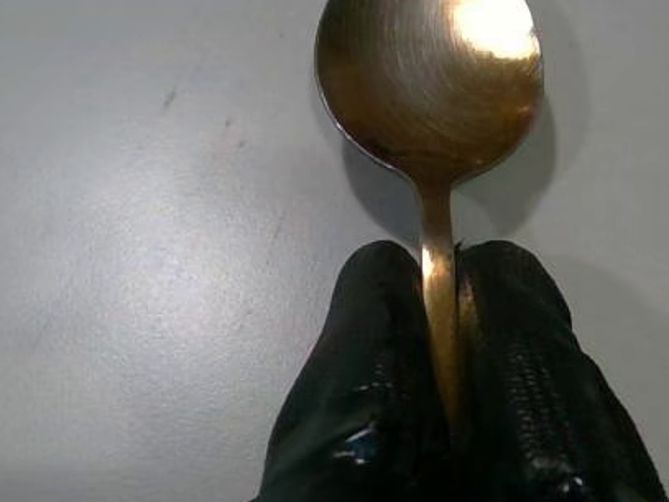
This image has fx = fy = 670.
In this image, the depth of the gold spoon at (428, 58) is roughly 4.3 in.
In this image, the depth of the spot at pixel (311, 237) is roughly 4.6 in.
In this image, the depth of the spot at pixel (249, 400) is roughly 4.3 in.
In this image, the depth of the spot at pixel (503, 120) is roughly 4.2 in.
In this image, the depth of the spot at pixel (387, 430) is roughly 2.5 in.
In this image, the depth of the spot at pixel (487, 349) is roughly 2.9 in.
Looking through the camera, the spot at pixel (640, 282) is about 4.4 in away.
